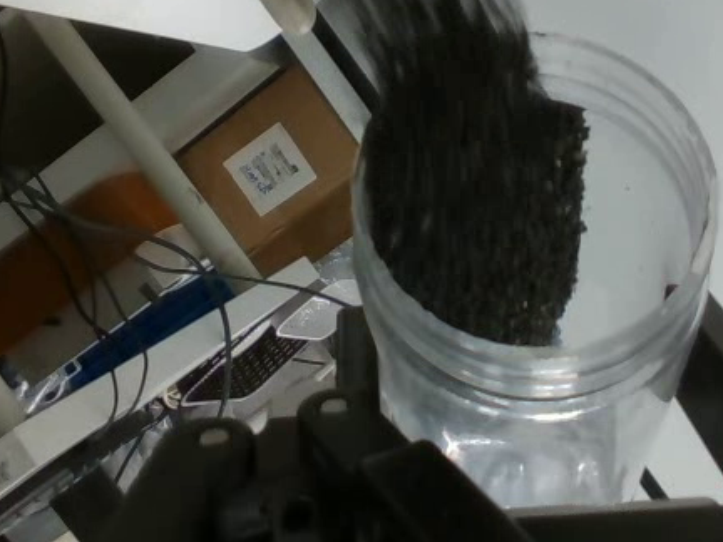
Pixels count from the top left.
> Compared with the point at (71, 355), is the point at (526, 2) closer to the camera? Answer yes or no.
yes
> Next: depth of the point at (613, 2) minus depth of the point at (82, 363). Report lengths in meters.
-0.244
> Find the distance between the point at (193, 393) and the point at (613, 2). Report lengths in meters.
0.931
